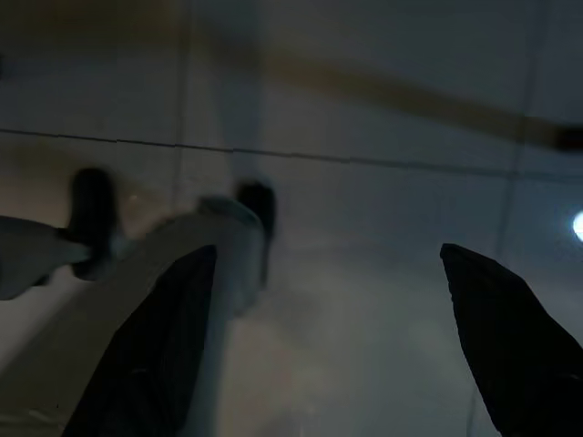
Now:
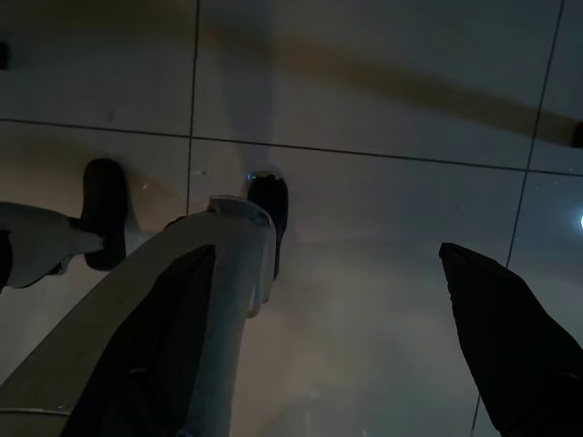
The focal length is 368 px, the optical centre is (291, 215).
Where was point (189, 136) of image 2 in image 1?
[177, 144]
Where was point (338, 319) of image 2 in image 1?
[328, 326]
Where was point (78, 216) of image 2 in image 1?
[65, 226]
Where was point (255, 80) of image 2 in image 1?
[242, 89]
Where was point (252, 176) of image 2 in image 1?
[240, 184]
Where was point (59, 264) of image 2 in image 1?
[45, 275]
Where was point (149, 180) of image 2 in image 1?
[137, 189]
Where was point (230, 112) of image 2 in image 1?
[217, 121]
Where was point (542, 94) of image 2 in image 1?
[525, 99]
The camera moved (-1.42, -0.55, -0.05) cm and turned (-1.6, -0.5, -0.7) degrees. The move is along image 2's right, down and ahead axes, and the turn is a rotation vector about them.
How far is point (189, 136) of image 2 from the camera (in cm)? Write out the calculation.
Match in image 1: (177, 144)
Lens distortion: small
Corrected for the turn = (177, 144) rotated by (1.6, 0.5, 0.7) degrees = (181, 132)
Parallax in x = 181 − 189 = -8 px, too small to triangulate
Estimated depth ≈ 60.2 cm
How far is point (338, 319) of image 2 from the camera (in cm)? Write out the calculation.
Match in image 1: (328, 326)
Lens distortion: small
Corrected for the turn = (328, 326) rotated by (1.6, 0.5, 0.7) degrees = (330, 315)
Parallax in x = 330 − 338 = -8 px, too small to triangulate
Estimated depth ≈ 62.9 cm
